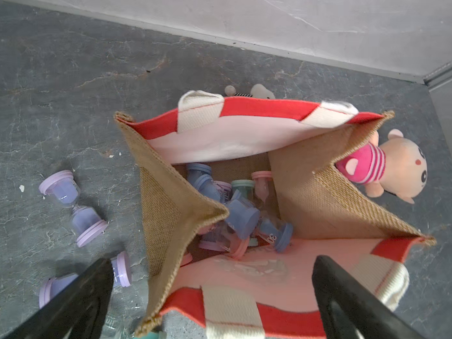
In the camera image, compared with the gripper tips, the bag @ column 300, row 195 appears higher.
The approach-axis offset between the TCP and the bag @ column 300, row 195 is 15.3 cm.
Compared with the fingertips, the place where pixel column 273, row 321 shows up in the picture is lower.
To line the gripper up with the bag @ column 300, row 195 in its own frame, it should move 10.8 cm right and 8.0 cm down.
